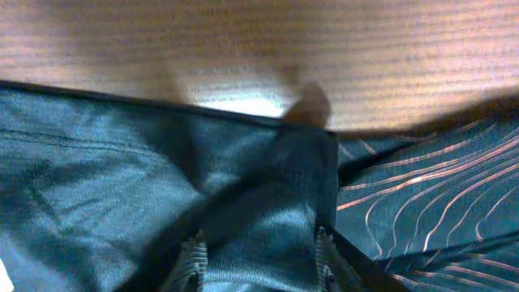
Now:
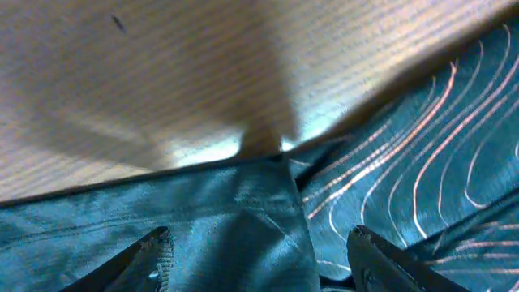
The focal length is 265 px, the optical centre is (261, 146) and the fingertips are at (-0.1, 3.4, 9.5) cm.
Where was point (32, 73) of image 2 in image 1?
out of view
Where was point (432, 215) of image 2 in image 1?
[443, 234]
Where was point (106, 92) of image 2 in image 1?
out of view
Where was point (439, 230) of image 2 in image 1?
[437, 248]
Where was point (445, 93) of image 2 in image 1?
out of view
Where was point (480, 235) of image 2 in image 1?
[464, 262]
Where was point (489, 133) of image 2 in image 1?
out of view
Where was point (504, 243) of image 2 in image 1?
[478, 274]
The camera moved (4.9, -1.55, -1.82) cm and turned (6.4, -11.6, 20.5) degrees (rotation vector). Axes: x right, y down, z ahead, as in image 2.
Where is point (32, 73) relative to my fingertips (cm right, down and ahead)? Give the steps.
In image 1: out of view, so can't triangulate
Depth: about 9.8 cm
Right of the camera = (x - centre x) * depth / focal length = (32 - 261) * 9.8 / 265 = -8.5 cm
Down from the camera = (y - centre y) * depth / focal length = (73 - 146) * 9.8 / 265 = -2.7 cm
From the fingertips = (right, down, depth) - fingertips = (-8.5, -2.7, 9.8) - (-0.1, 3.4, 9.5) = (-8.4, -6.1, 0.3) cm
Would the fingertips close on that exact spot? no
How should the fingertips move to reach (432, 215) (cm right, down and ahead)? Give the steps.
In image 1: (443, 234)
Lens distortion: small
Corrected for the turn = (443, 234) rotated by (-6.4, 11.6, -20.5) degrees = (576, 191)
Parallax in x = 576 - 432 = 144 px
Pixels from centre = 576 - 261 = 315 px
Depth = (focal length * move right - pixels from centre * move ahead) / parallax = (265 * 4.9 - 315 * (-1.82)) / 144 = (1298.5 - (-573.3)) / 144 = 1871.8 / 144 = 13.0 cm
Right of the camera = (x - centre x) * depth / focal length = (432 - 261) * 13.0 / 265 = 8.4 cm
Down from the camera = (y - centre y) * depth / focal length = (215 - 146) * 13.0 / 265 = 3.4 cm
From the fingertips = (right, down, depth) - fingertips = (8.4, 3.4, 13.0) - (-0.1, 3.4, 9.5) = (8.5, 0.0, 3.5) cm
Would the fingertips close on that exact spot? no
